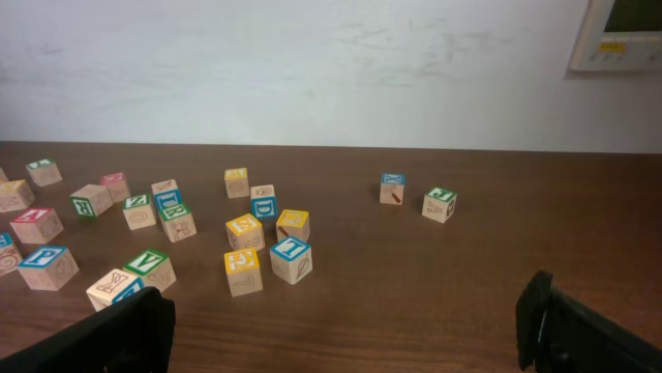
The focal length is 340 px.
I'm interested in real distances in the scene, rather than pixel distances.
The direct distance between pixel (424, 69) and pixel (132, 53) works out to 498 millimeters.
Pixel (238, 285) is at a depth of 316 millimeters.
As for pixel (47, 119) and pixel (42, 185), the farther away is pixel (47, 119).
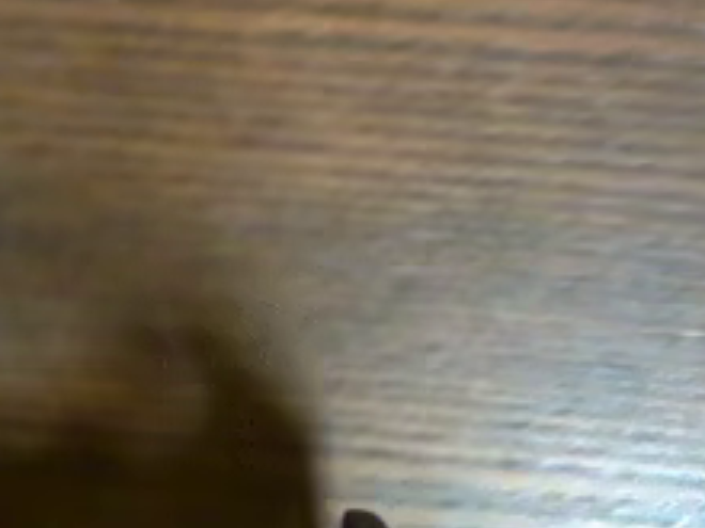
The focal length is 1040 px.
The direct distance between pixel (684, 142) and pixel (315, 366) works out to 39 millimeters.
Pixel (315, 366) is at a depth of 101 millimeters.
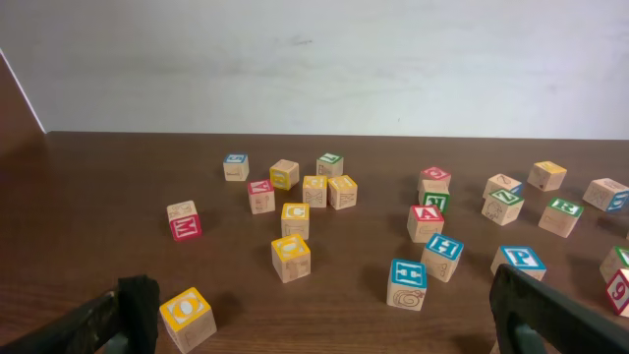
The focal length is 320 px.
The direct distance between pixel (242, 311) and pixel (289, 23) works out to 447 millimeters.
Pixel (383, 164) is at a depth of 523 millimeters.
